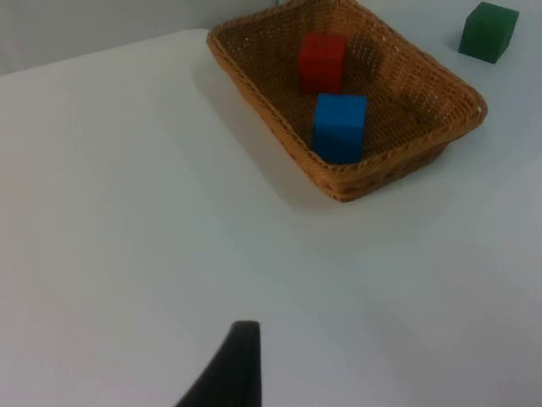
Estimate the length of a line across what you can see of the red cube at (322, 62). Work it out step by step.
Physical size ≈ 5.0 cm
Edge pixels: (299, 61), (344, 64)
Size in the image = sqrt((344 - 299)^2 + (64 - 61)^2) = 45 px
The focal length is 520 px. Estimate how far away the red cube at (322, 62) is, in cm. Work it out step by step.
Distance from the camera = focal length * physical size / size in the image = 520 * 5.0 / 45 = 57.8 cm
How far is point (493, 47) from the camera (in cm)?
63.7
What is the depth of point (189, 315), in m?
0.438
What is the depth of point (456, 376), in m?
0.399
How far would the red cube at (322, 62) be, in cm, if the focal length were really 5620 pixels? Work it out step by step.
Distance from the camera = focal length * physical size / size in the image = 5620 * 5.0 / 45 = 624.4 cm
